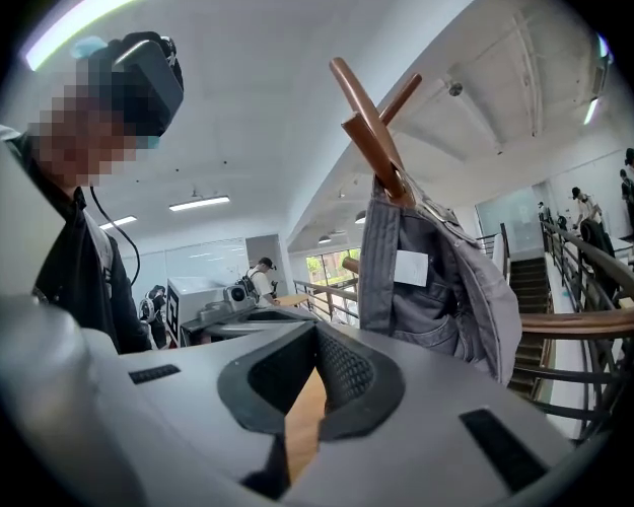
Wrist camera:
**Question:** Work out which of the surface at [418, 294] and the brown wooden coat stand at [369, 121] is closer to the camera. Tell me briefly.
**Answer:** The surface at [418, 294] is closest.

**Question:** What's the spatial distance between the brown wooden coat stand at [369, 121] and the surface at [273, 250]? Roughly is fine. Tell me briefly.
**Answer:** 3.9 m

**Question:** How far is the surface at [273, 250] from where the picture was taken? Roughly is fine. Tell me briefly.
**Answer:** About 3.9 m from the camera.

